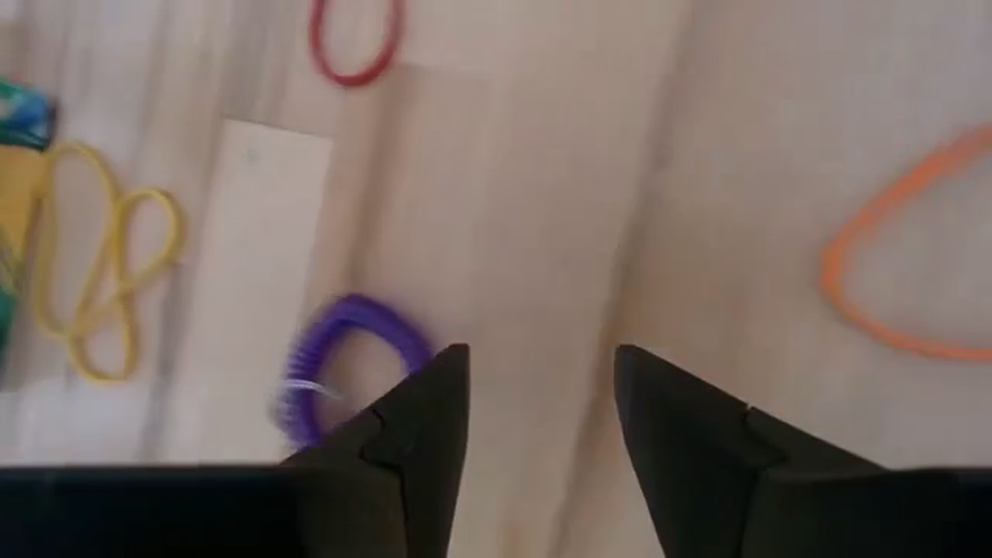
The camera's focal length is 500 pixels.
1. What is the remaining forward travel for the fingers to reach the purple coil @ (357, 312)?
approximately 0.039 meters
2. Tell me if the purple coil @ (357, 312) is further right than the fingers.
no
